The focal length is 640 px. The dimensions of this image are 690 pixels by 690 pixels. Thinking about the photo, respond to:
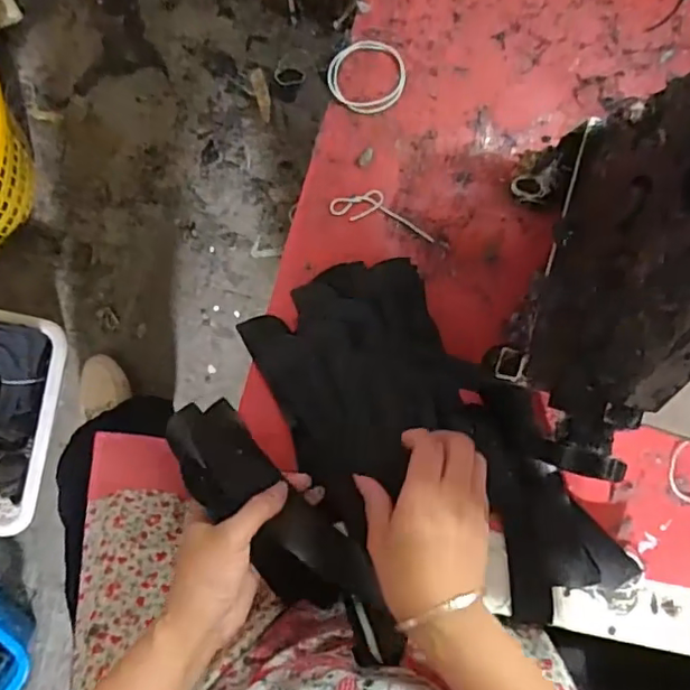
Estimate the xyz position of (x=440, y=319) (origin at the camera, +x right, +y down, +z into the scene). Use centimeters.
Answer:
(7.5, -2.0, 50.5)

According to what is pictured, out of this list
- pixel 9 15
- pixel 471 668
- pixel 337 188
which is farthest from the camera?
pixel 9 15

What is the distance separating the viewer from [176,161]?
1169 millimetres

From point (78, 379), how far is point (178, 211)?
35.2 centimetres

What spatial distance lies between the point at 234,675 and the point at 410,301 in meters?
0.288

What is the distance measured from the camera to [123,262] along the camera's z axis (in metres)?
1.170

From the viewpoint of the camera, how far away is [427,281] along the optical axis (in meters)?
0.501

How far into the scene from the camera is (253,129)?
3.871 ft

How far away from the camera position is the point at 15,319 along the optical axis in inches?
41.16

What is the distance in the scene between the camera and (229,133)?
1.176m

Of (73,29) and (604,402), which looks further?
(73,29)

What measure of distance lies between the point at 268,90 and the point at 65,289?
0.521 metres

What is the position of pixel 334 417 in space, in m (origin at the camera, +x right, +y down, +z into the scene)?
(-0.008, 0.053, 0.475)

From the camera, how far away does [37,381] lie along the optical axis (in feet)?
3.512

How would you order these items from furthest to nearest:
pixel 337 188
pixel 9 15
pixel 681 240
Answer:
pixel 9 15 → pixel 337 188 → pixel 681 240

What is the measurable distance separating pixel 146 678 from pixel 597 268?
356mm

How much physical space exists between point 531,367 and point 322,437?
0.526 ft

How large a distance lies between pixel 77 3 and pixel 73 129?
227 mm

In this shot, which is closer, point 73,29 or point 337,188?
point 337,188

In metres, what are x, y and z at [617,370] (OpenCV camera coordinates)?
(0.138, 0.013, 0.326)

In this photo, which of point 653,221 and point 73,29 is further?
point 73,29

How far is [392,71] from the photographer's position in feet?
1.626

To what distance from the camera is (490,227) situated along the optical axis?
0.503 metres
